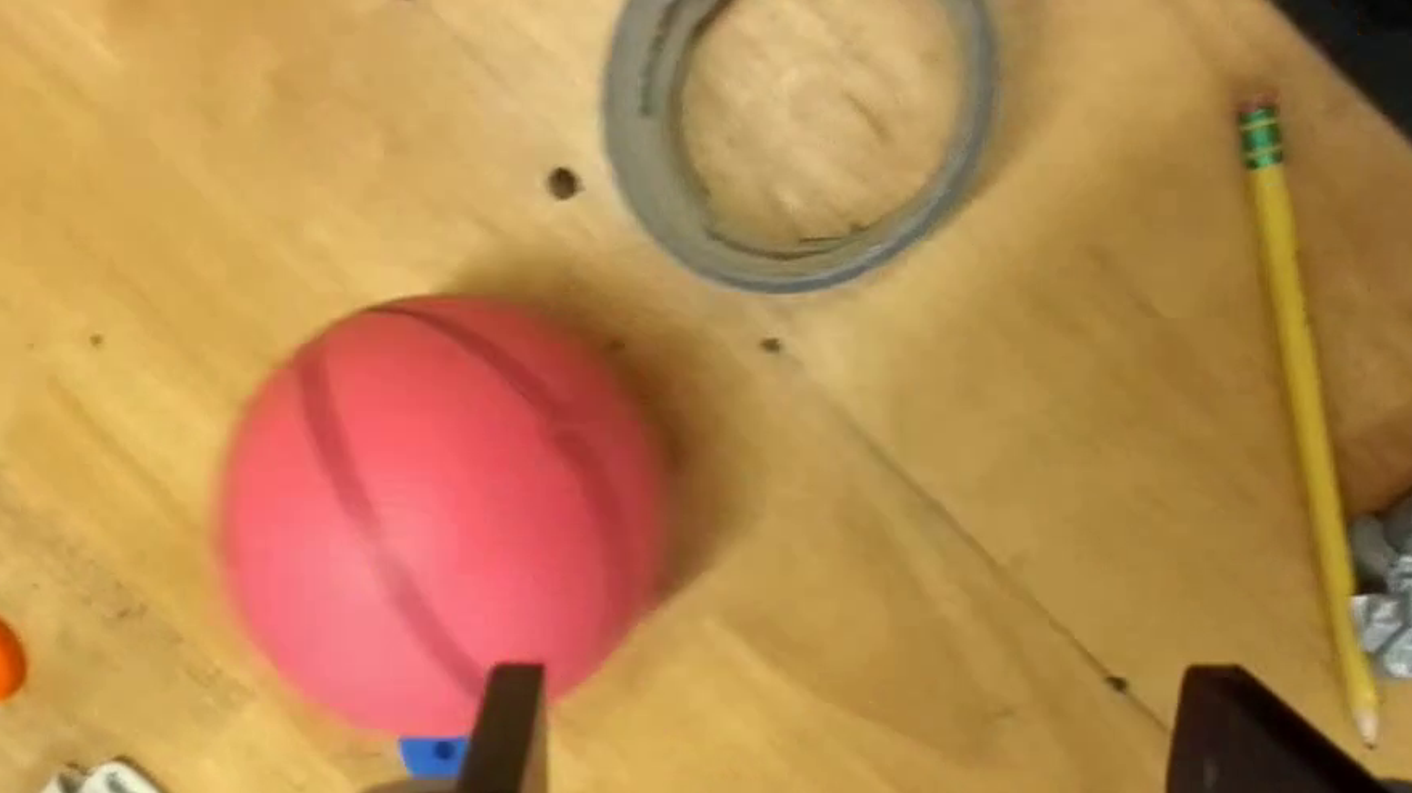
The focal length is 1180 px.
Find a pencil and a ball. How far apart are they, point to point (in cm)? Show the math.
Pencil: at (1305, 408), depth: about 30.7 cm
Ball: at (429, 522), depth: about 27.4 cm
Gap in the image plane: about 22.4 cm
Depth gap = 30.7 - 27.4 = 3.3 cm
Distance = sqrt(gap in the image plane^2 + depth gap^2) = sqrt(22.4^2 + 3.3^2) = 22.6 cm
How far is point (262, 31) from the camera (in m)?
0.356
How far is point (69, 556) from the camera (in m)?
0.454
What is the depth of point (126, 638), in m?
0.461
